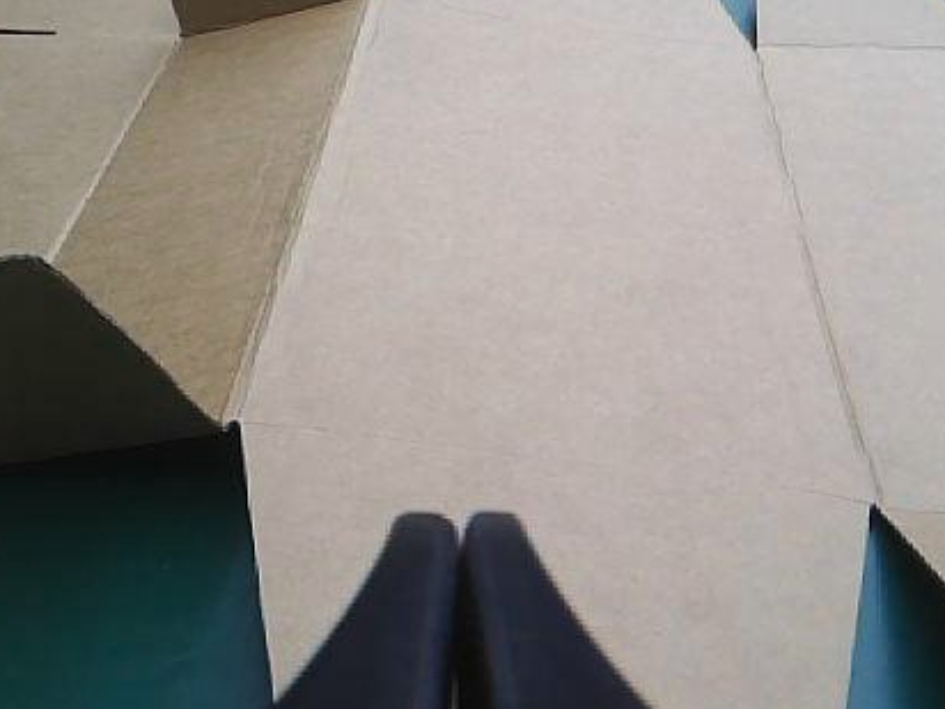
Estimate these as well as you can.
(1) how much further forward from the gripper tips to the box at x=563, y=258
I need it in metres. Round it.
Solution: ~0.26 metres
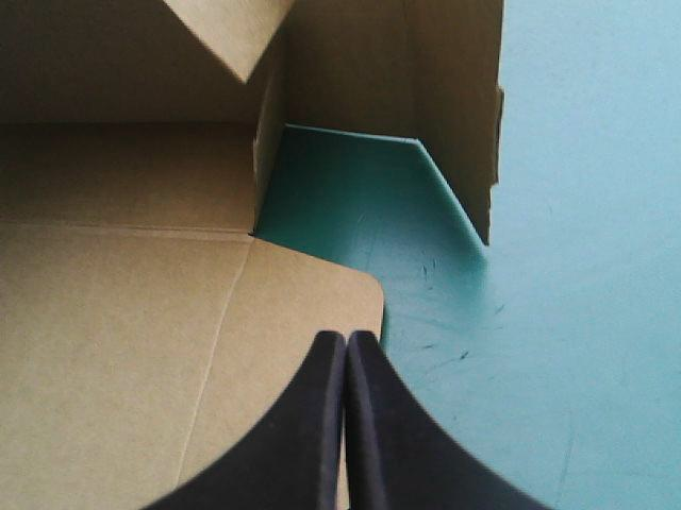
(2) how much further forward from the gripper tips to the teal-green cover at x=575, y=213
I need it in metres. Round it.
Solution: ~0.20 metres
